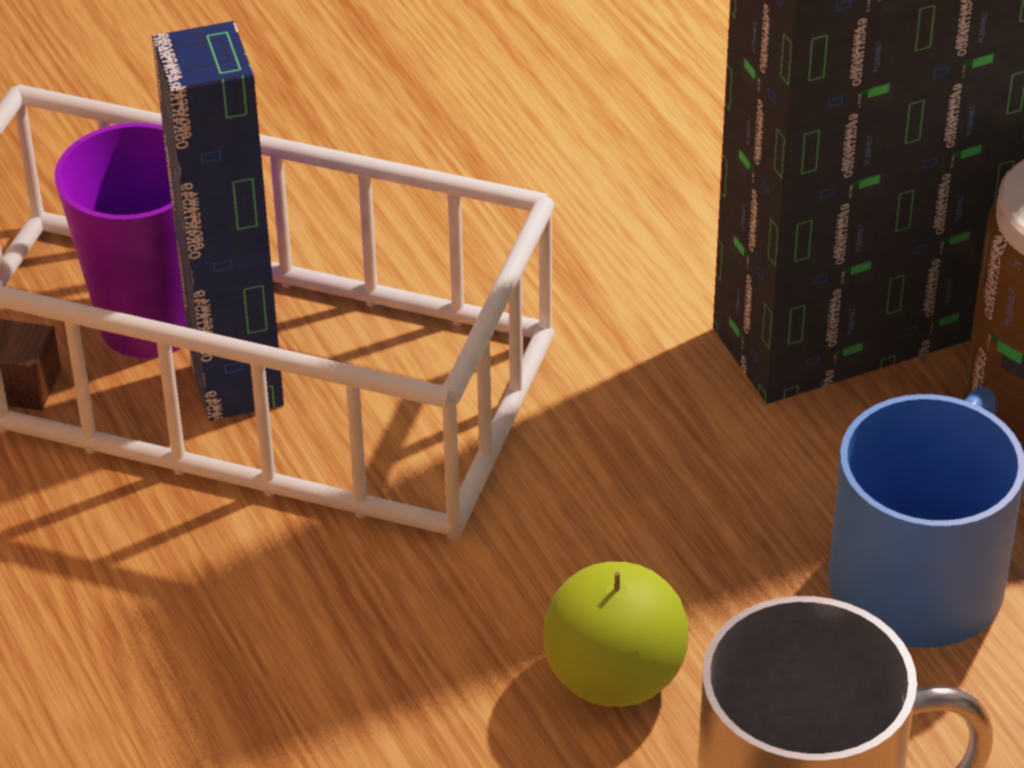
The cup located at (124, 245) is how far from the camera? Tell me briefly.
I'd say 1.39 m.

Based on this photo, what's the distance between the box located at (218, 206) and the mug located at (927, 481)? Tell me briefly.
It comes to 0.35 m.

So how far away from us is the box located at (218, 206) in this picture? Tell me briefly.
The camera is 1.33 m from the box located at (218, 206).

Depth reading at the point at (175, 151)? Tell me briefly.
Depth: 1.31 m.

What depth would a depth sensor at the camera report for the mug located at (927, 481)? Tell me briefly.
About 1.35 m from the camera.

